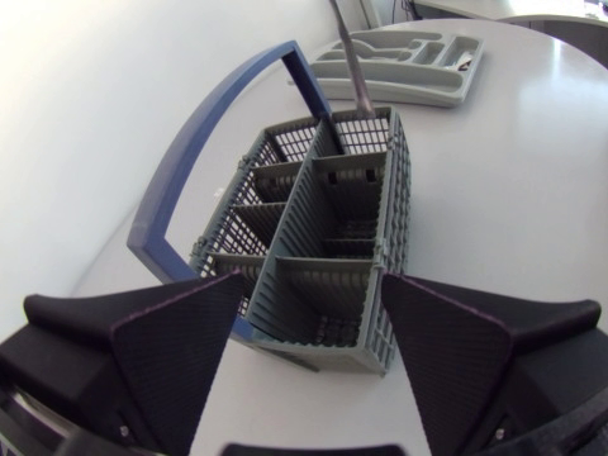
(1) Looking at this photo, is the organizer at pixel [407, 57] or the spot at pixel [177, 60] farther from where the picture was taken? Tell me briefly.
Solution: The spot at pixel [177, 60].
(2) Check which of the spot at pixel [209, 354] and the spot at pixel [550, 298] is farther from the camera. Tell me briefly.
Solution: The more distant is the spot at pixel [550, 298].
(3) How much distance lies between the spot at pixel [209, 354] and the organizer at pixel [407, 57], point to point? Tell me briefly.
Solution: About 58.9 cm, straight-line.
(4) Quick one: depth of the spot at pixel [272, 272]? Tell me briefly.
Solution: It's roughly 20.5 cm from the lens.
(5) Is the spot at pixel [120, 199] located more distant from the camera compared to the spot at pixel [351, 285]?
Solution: Yes
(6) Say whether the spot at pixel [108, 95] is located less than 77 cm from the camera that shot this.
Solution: Yes
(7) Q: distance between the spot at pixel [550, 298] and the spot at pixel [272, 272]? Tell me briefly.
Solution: They're about 24.8 cm apart.
